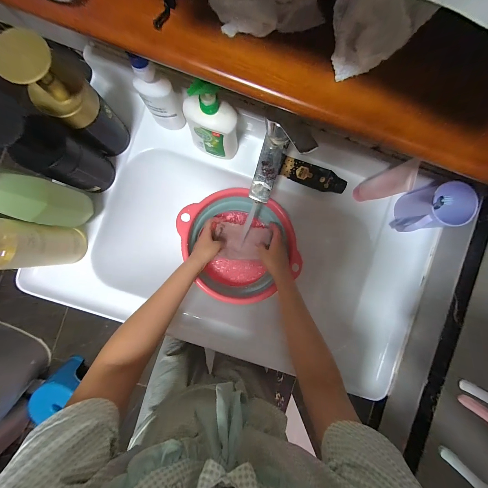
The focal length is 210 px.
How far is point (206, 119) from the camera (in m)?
0.36
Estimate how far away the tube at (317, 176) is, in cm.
47.5
